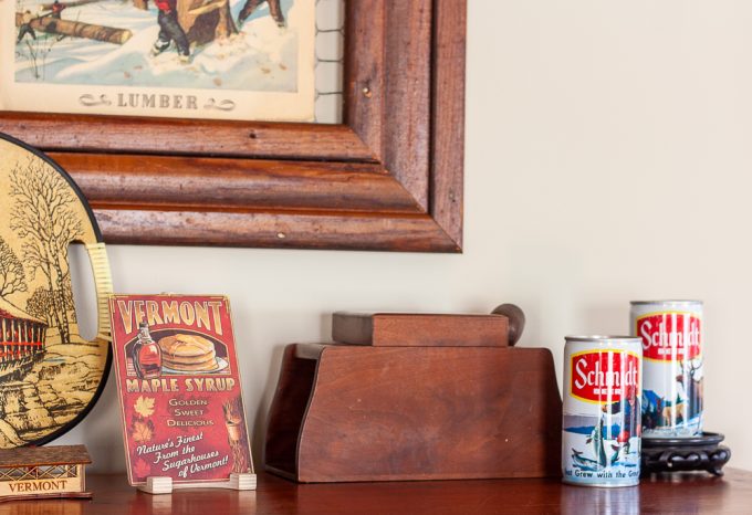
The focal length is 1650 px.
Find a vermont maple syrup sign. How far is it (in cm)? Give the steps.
Position in the image: (178, 388)
Edges: (160, 295), (198, 481)
Apparent size = √((198 - 160)² + (481 - 295)²) = 190 px
Actual size ≈ 15.2 cm
Distance = focal length · actual size / apparent size = 1650 · 15.2 / 190 = 132.0 cm
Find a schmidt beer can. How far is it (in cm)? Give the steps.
Position in the image: (602, 410)
Edges: (599, 485), (603, 336)
Apparent size = √((603 - 599)² + (485 - 336)²) = 149 px
Actual size ≈ 12.1 cm
Distance = focal length · actual size / apparent size = 1650 · 12.1 / 149 = 134.0 cm
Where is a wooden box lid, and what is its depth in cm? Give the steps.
Position in the image: (429, 328)
Edges: (332, 328), (520, 328)
Apparent size = 520 - 332 = 188 px
Actual size ≈ 15.8 cm
Distance = focal length · actual size / apparent size = 1650 · 15.8 / 188 = 138.7 cm
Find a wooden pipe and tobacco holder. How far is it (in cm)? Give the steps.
Position in the image: (416, 401)
Edges: (270, 412), (557, 395)
Apparent size = √((557 - 270)² + (412 - 395)²) = 288 px
Actual size ≈ 24.0 cm
Distance = focal length · actual size / apparent size = 1650 · 24.0 / 288 = 137.5 cm
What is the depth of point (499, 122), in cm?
153.3
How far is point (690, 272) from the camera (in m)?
1.574
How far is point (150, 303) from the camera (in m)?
1.350
